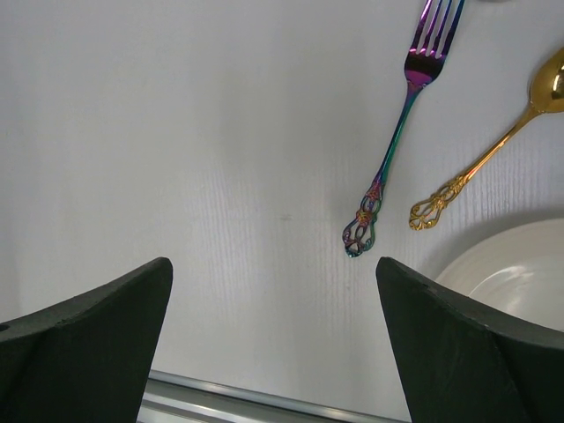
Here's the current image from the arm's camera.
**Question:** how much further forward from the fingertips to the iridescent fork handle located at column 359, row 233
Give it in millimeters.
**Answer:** 86 mm

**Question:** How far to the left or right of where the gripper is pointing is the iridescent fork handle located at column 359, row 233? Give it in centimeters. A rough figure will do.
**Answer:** right: 7 cm

